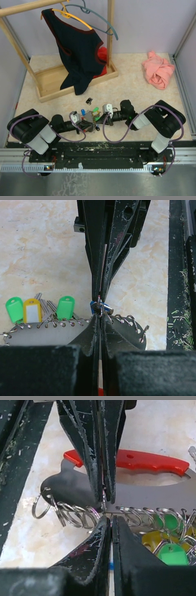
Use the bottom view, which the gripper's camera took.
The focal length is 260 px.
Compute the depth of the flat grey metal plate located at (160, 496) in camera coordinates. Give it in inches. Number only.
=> 7.4
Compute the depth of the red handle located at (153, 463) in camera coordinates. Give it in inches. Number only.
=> 9.1
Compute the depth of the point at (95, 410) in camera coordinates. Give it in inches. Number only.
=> 5.6
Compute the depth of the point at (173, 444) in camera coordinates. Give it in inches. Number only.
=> 10.2
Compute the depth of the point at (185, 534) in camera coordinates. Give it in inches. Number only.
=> 7.3
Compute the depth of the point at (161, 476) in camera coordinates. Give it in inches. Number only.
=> 9.4
